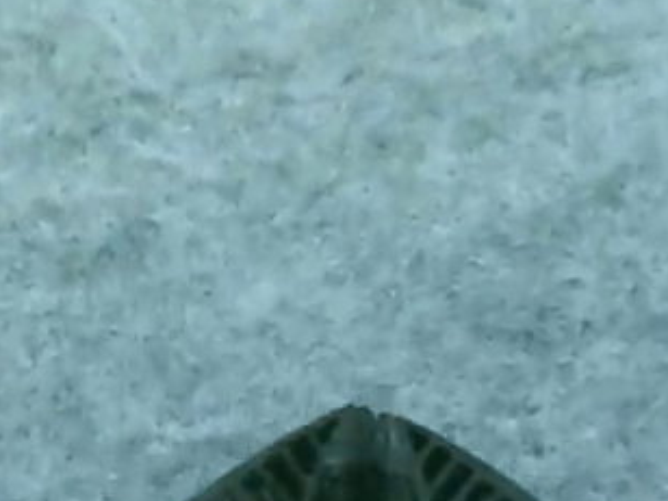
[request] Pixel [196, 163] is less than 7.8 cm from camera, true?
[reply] no
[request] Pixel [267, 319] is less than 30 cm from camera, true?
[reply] yes
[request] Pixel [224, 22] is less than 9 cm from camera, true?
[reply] no
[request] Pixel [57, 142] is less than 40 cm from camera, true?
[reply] yes
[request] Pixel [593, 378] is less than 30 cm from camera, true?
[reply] yes
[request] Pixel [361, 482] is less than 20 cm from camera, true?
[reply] yes
